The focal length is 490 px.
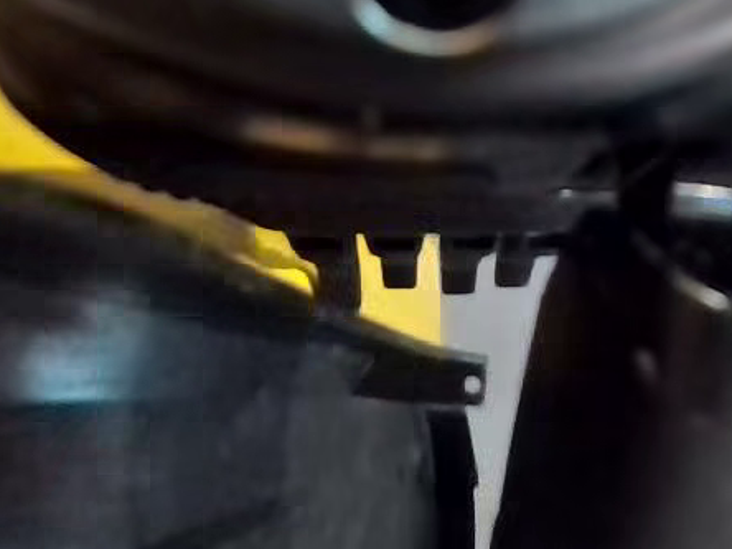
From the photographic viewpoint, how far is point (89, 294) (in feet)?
0.218

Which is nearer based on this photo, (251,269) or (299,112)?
(299,112)

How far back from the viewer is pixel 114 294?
70 mm

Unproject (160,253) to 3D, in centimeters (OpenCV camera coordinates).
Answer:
(-2.5, -0.2, 6.7)

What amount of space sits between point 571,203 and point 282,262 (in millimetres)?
90

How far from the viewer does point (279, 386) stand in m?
0.109

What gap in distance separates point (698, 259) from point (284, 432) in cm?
8.8

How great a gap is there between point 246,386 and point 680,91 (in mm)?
89

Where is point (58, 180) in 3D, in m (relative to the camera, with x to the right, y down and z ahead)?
(-0.047, -0.014, 0.085)

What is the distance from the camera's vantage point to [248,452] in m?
0.101

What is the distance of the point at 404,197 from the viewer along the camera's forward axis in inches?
2.53

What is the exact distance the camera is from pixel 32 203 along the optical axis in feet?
0.175

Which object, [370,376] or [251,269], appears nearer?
[251,269]

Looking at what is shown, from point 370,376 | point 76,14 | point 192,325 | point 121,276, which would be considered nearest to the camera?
point 76,14

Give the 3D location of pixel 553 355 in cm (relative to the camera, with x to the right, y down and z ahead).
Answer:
(2.3, 1.0, 5.6)

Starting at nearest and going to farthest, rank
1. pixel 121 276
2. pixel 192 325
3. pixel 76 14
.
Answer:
pixel 76 14 < pixel 121 276 < pixel 192 325

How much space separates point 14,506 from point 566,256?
0.264 feet

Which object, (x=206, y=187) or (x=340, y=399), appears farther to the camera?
(x=340, y=399)

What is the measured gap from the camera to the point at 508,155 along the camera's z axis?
0.173 feet

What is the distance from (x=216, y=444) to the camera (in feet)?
0.316

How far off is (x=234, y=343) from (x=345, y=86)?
65mm

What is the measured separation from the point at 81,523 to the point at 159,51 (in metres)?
0.069

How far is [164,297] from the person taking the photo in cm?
8.0
